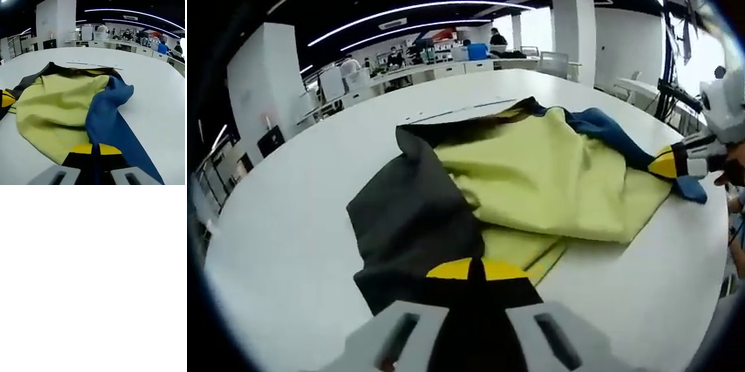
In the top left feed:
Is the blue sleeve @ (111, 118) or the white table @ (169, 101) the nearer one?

blue sleeve

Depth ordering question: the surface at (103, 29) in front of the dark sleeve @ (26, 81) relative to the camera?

no

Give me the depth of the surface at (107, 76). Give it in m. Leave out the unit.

0.252

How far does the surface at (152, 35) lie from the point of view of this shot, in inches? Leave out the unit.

171.4

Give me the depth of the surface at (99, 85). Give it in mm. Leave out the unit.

239

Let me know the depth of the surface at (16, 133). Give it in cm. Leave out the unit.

12.7

